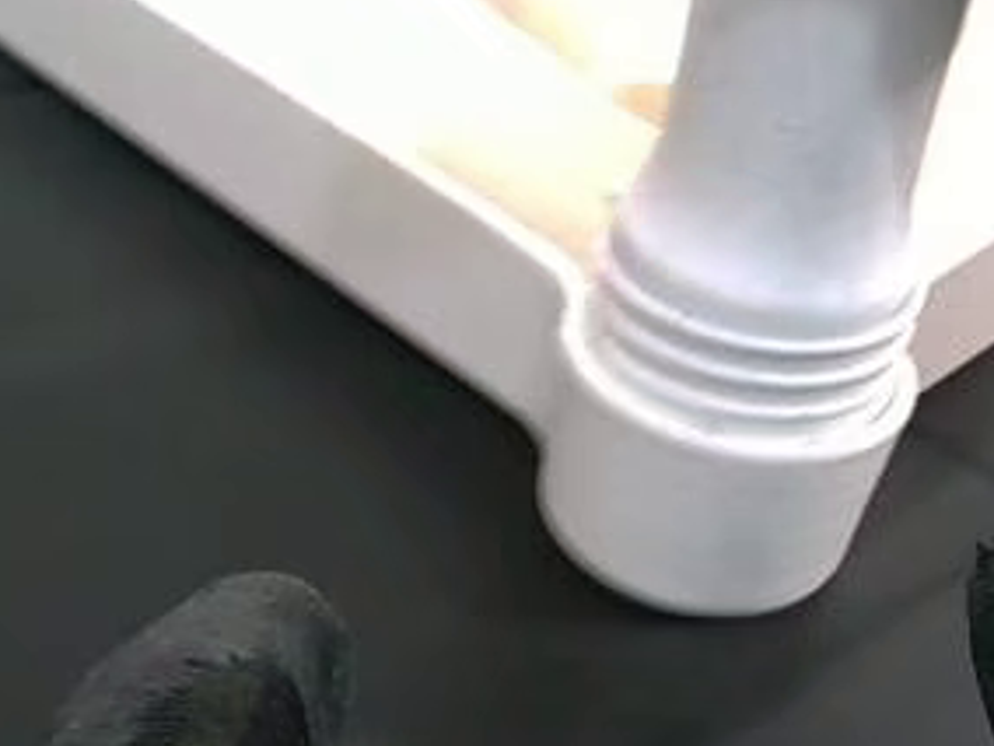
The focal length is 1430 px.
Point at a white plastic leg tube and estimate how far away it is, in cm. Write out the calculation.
Location: (733, 411)
Edges: (625, 206), (915, 254)
Size in the image = sqrt((915 - 625)^2 + (254 - 206)^2) = 294 px
True size: about 4.1 cm
Distance = focal length * true size / size in the image = 1430 * 4.1 / 294 = 19.9 cm
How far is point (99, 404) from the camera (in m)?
0.240
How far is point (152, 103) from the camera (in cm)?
28.4
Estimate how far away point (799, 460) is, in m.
0.203
